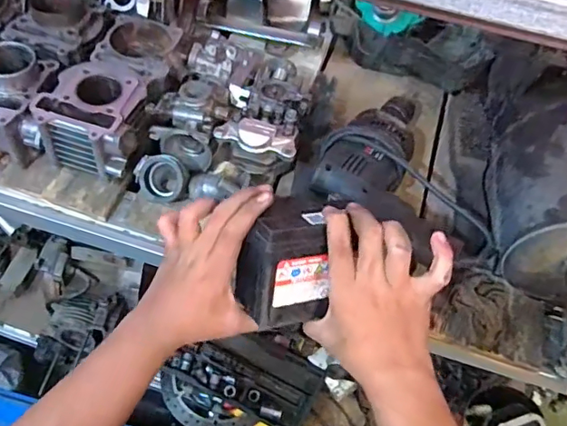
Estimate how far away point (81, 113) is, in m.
0.570
